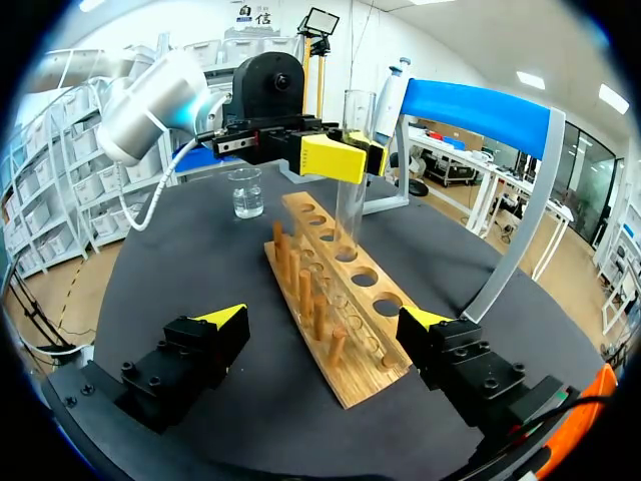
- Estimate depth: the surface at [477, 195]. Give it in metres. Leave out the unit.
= 2.715
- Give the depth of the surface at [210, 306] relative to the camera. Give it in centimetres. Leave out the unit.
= 21.8
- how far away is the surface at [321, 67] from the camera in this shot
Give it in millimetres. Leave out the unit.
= 1518
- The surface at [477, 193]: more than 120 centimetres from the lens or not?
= Yes
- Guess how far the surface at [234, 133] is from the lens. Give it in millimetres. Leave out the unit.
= 151
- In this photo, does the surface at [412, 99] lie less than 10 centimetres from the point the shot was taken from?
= No
